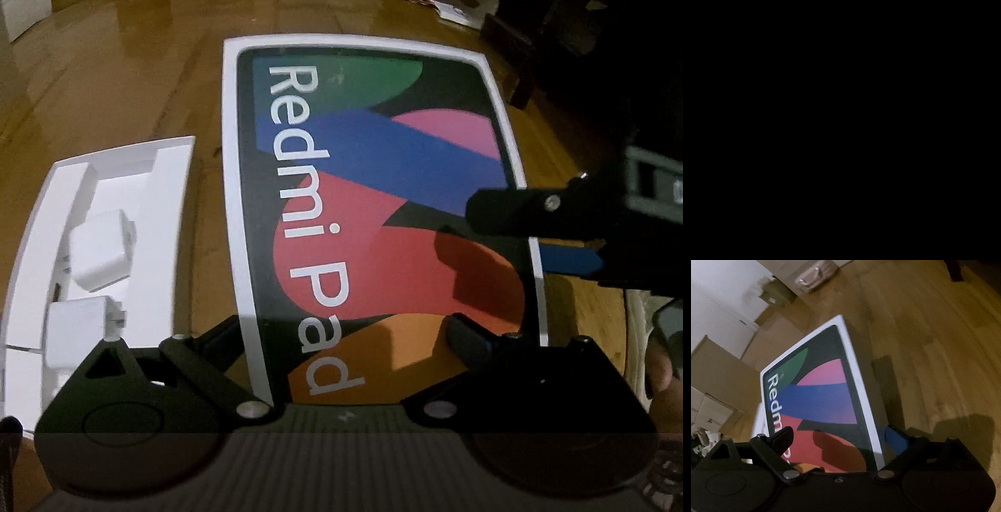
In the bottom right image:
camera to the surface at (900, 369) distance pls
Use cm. 26.2 cm.
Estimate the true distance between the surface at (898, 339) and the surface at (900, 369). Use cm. 7.4 cm.
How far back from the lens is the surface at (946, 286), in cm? 28.4 cm.
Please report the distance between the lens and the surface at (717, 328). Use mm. 1202 mm.
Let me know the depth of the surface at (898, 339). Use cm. 29.8 cm.
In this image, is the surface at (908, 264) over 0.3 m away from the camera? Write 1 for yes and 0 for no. 1
